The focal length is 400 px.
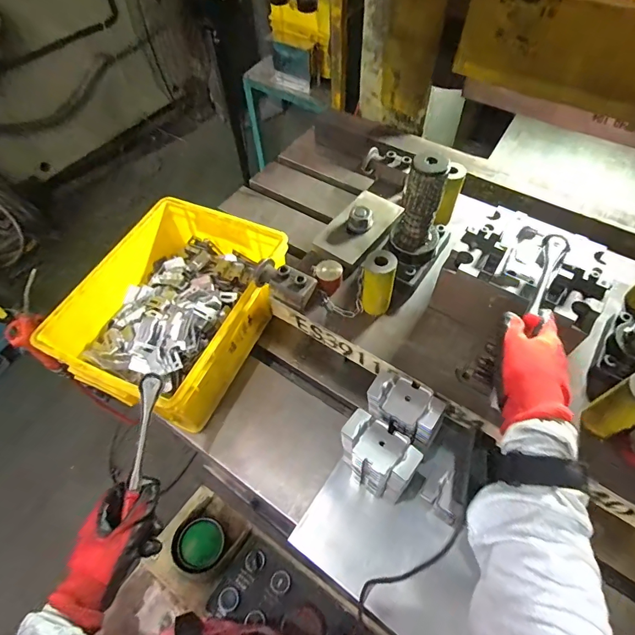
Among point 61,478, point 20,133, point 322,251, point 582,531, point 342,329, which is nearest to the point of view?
point 582,531

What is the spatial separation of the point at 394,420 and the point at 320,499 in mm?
180

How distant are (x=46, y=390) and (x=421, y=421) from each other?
180.8 cm

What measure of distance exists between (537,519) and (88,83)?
112.93 inches

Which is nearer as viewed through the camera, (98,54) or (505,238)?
(505,238)

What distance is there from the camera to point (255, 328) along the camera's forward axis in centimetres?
70.5

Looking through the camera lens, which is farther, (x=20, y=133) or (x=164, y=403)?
(x=20, y=133)

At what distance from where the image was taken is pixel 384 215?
2.176 feet

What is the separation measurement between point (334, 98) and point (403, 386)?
99.8cm

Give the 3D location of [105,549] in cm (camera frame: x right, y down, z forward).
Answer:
(-21.6, 23.7, 41.1)

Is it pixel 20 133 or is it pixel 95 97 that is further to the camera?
pixel 95 97

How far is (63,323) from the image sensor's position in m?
0.61

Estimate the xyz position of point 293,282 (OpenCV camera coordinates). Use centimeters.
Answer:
(-3.5, -4.9, 57.1)

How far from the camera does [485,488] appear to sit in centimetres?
34.2

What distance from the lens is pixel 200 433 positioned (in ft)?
2.03

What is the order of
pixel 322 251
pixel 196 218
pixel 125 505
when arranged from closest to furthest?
1. pixel 125 505
2. pixel 322 251
3. pixel 196 218

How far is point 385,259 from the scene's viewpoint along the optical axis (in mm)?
510

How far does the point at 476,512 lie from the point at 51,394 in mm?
1891

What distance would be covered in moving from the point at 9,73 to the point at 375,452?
249.1cm

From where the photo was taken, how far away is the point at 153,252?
2.431ft

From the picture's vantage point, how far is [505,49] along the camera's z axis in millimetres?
272

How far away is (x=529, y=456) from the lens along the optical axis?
325mm

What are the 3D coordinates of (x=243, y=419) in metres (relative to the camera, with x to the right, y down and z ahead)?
(-0.119, 0.163, 0.647)
